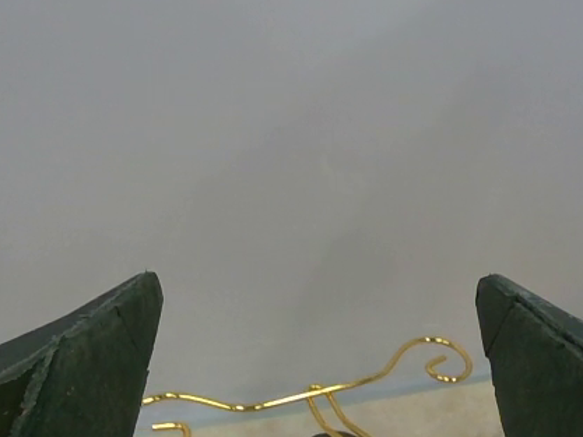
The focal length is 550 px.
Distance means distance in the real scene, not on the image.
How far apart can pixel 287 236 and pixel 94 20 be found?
26.1 centimetres

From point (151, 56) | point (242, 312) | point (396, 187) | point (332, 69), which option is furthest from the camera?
point (242, 312)

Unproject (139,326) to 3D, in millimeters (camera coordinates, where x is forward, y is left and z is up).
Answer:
(134, 37, -26)

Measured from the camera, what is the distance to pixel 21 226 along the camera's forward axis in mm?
466

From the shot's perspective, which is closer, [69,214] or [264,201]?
[69,214]

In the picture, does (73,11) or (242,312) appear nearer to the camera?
(73,11)

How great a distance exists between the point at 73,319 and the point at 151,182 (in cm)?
37.6

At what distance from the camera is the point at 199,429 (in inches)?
24.23

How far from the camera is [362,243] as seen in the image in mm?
579

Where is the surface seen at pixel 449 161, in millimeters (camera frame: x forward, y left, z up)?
(546, -160, 58)

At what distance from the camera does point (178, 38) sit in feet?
1.361

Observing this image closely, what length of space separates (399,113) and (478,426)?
0.411 metres

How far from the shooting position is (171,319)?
56.6 centimetres

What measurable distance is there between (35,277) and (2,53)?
0.658ft

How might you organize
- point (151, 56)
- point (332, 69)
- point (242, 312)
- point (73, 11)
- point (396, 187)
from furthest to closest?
point (242, 312) → point (396, 187) → point (332, 69) → point (151, 56) → point (73, 11)

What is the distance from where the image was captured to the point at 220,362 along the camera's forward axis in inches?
24.37

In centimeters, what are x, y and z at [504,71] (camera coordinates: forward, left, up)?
(50.2, -20.0, 13.8)

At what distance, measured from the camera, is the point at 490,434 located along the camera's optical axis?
0.654 m

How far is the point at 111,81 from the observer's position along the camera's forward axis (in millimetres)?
419

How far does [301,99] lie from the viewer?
468mm

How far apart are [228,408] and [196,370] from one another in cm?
5.6

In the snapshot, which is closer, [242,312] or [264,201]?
[264,201]

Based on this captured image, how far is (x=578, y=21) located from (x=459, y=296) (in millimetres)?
336
